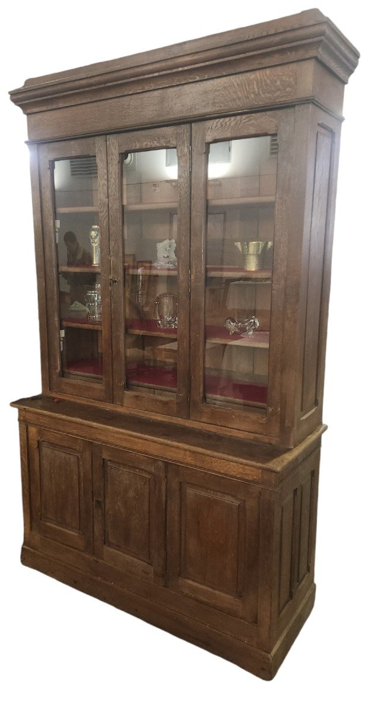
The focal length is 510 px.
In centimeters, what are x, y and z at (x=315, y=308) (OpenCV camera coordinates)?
(55, -21, 225)

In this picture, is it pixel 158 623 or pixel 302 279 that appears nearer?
pixel 302 279

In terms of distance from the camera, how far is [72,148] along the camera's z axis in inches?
101

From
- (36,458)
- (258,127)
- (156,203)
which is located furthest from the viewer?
(36,458)

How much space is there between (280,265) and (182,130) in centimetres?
75

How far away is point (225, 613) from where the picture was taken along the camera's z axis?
230 cm

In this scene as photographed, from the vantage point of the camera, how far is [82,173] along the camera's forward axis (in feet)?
8.59

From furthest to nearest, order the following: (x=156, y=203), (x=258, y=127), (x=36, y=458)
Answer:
(x=36, y=458) > (x=156, y=203) > (x=258, y=127)

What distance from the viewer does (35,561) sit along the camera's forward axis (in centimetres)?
298

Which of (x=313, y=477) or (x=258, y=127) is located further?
(x=313, y=477)

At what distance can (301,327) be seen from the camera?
2.12m

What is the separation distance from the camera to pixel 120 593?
264 cm

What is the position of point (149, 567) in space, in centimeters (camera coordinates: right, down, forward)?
(-19, 105, 252)

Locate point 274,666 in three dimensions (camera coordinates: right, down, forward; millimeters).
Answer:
(369, 1344, 2215)

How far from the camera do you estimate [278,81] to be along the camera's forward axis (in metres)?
1.96

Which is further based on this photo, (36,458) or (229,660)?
(36,458)

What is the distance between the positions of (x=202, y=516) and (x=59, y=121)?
2.05 metres

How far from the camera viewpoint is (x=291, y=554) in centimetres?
236

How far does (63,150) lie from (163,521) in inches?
75.1

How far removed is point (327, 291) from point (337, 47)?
0.97 m

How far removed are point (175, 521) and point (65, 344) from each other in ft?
3.77

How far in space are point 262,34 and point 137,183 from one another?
844mm

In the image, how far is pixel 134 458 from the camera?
2479mm
